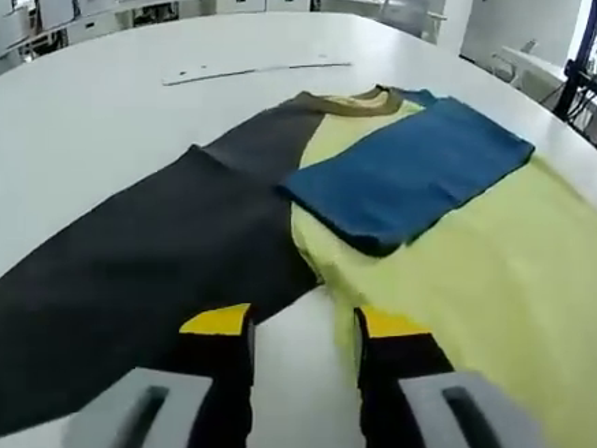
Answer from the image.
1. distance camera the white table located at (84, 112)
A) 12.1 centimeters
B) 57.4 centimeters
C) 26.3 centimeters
C
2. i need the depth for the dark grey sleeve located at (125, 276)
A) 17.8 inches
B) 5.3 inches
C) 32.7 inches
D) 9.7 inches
B
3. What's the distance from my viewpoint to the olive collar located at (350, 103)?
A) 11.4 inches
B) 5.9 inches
A
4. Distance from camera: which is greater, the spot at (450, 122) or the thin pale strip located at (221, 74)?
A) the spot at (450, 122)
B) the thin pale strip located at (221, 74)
B
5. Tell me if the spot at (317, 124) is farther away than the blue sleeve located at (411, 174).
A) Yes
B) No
A
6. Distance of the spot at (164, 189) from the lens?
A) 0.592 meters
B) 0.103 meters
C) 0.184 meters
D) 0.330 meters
C
